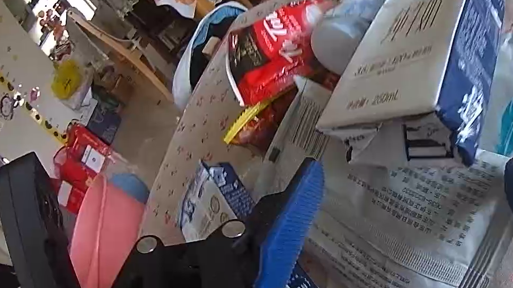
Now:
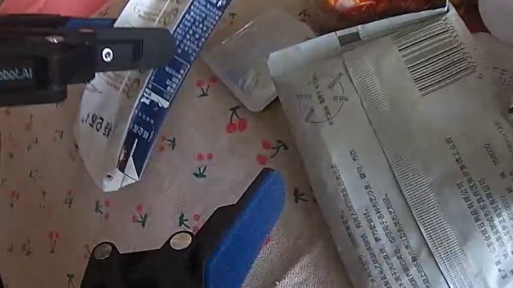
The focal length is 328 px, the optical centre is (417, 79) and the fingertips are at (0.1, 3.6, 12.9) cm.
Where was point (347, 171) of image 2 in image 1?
[318, 237]
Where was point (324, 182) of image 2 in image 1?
[313, 253]
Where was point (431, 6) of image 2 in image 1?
[295, 93]
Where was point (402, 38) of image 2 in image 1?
[290, 132]
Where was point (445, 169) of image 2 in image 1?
[359, 196]
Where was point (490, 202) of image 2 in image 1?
[398, 198]
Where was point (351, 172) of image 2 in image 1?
[320, 237]
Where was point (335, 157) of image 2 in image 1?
[308, 234]
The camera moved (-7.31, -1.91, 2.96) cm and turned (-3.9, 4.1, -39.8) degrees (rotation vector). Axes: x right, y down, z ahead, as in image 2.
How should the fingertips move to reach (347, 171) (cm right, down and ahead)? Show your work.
In image 1: (318, 237)
Lens distortion: too large to triangulate
Estimated depth: about 11.7 cm
Right of the camera: about -2.6 cm
Down from the camera: about 3.4 cm
Offset = (right, down, depth) - fingertips = (-2.6, 3.4, 11.7) - (0.1, 3.6, 12.9) = (-2.7, -0.2, -1.2) cm
Is that point where the fingertips would close? maybe
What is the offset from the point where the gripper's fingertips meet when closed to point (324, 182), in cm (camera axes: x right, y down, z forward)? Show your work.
In image 1: (313, 253)
Lens distortion: too large to triangulate
Estimated depth: about 11.7 cm
Right of the camera: about -3.5 cm
Down from the camera: about 3.9 cm
Offset = (right, down, depth) - fingertips = (-3.5, 3.9, 11.7) - (0.1, 3.6, 12.9) = (-3.6, 0.3, -1.2) cm
Is that point where the fingertips would close? maybe
